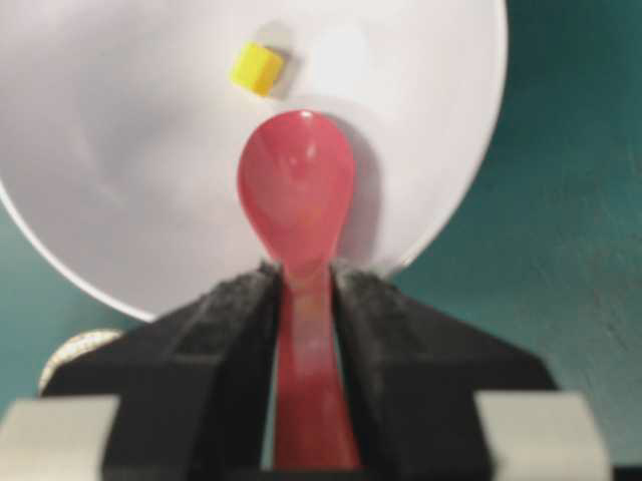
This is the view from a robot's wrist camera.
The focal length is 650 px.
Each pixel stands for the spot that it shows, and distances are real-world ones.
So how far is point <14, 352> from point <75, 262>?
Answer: 12.0 cm
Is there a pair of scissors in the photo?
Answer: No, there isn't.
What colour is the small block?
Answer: Yellow.
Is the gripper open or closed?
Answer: The gripper is closed on the handle of a red utensil.
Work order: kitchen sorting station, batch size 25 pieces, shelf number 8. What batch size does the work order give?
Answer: The work order gives a batch size of 25 pieces.
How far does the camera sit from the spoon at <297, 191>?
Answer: 19.5 cm
